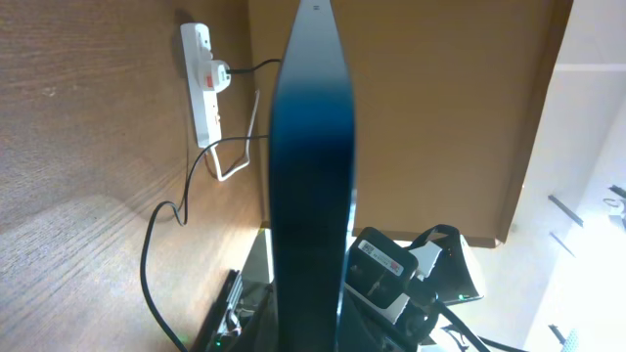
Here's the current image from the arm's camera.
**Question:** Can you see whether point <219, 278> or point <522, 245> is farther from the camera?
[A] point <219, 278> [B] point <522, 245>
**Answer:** B

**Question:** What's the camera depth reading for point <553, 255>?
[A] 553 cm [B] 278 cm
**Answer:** B

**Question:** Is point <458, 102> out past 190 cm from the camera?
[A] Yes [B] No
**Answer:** B

